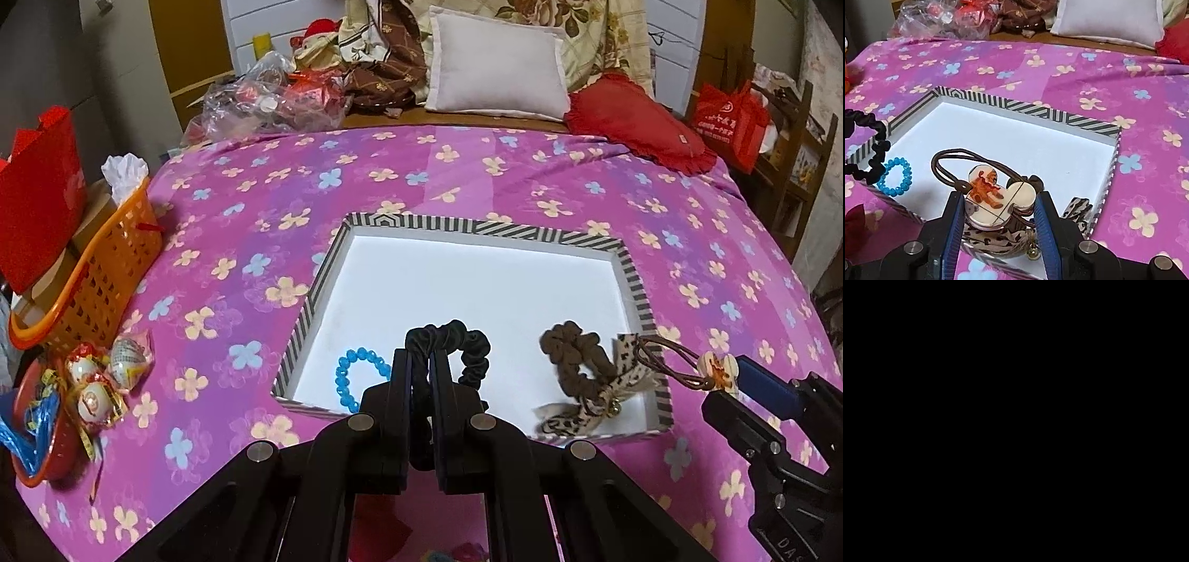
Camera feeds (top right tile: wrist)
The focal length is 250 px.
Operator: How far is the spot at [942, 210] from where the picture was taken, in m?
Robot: about 0.283 meters
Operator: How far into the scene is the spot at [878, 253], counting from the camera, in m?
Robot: about 0.236 meters
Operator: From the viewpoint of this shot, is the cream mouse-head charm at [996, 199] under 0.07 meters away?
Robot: no
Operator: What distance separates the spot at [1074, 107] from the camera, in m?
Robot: about 0.431 meters
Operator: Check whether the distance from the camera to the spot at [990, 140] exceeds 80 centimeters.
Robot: no
